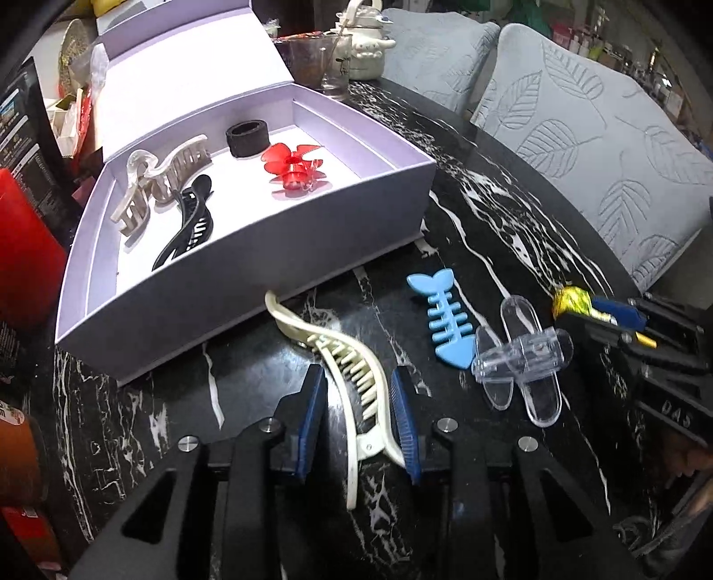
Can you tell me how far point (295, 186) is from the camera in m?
0.189

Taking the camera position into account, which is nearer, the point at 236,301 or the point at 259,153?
the point at 236,301

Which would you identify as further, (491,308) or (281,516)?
(491,308)

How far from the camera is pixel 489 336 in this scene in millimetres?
139

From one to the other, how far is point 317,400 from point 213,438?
0.065 metres

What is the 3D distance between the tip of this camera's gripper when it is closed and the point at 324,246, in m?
0.064

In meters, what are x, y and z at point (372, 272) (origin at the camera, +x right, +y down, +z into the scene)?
(0.010, -0.017, 0.160)

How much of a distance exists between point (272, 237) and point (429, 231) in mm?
111

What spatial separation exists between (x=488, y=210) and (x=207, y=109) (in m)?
0.282

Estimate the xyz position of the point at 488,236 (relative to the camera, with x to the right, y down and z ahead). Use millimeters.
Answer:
(97, -48, 179)

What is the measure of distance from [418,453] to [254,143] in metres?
0.272

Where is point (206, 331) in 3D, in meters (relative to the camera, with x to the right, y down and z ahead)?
(-0.079, 0.016, 0.130)

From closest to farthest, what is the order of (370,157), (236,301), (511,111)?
(236,301) → (370,157) → (511,111)

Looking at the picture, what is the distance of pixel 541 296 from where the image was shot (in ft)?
0.504

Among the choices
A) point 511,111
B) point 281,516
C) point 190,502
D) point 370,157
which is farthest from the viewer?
point 511,111

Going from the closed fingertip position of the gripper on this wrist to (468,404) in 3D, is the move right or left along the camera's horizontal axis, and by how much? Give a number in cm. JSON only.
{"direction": "right", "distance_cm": 5.6}

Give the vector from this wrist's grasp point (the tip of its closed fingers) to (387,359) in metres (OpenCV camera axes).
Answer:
(0.016, -0.006, 0.003)

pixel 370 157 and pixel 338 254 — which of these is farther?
pixel 370 157

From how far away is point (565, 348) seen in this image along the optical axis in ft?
0.379

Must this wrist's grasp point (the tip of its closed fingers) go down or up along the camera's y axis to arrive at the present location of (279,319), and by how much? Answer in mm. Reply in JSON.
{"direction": "up", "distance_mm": 26}

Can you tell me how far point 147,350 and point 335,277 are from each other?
11.6 centimetres

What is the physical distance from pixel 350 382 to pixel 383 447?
1.38 inches

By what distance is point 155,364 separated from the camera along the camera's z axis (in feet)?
0.403

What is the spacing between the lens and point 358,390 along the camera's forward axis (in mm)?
123

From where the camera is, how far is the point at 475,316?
146 mm

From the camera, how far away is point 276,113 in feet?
0.789

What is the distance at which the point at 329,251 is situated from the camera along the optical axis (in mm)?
139
